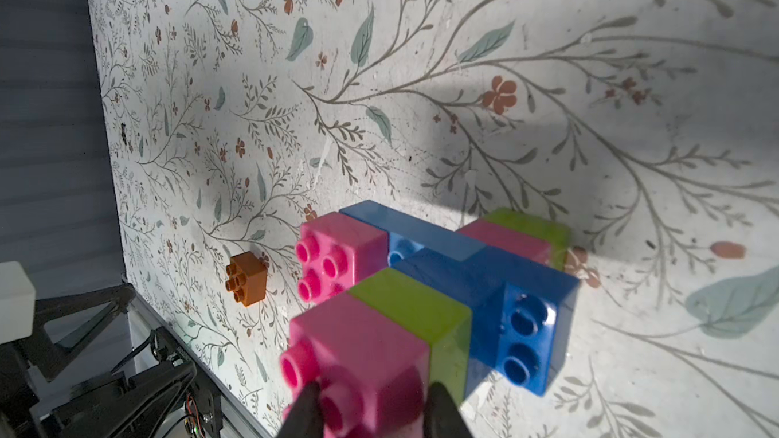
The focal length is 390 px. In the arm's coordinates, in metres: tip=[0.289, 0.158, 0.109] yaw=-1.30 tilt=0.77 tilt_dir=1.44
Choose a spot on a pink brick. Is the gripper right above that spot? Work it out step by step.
Pink brick: pixel (364, 354)
Spot straight below the gripper: (382, 403)
Offset right in the picture ≈ -0.001 m
Offset up in the picture ≈ 0.015 m
Picture right, in the arm's axes = (cos(yaw), sin(yaw)) = (cos(-1.30), sin(-1.30)) = (0.267, -0.964)
Picture up, in the arm's axes = (-sin(yaw), cos(yaw)) = (0.964, 0.267)
Move = offset right * picture right + offset up * picture up = -0.001 * (0.267, -0.964) + 0.015 * (0.964, 0.267) = (0.014, 0.005) m
Goal = tip + move = (0.289, 0.158) + (0.014, 0.005) = (0.303, 0.163) m
Distance to move = sqrt(0.014^2 + 0.005^2) = 0.015 m
Lined up (within 0.02 m)? 0.015 < 0.02, so yes
